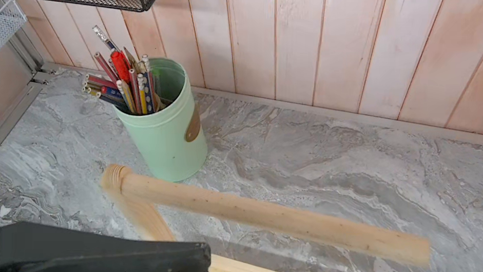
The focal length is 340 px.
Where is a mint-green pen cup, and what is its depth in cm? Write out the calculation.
Position in the image: (167, 134)
Edges: (132, 139), (195, 102)
Size in the image = sqrt((195 - 132)**2 + (139 - 102)**2) = 73 px
Actual size ~ 9.9 cm
Depth = focal length * actual size / size in the image = 340 * 9.9 / 73 = 46.1 cm
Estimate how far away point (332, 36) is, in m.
0.497
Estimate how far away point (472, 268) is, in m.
0.431
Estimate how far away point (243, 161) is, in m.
0.567
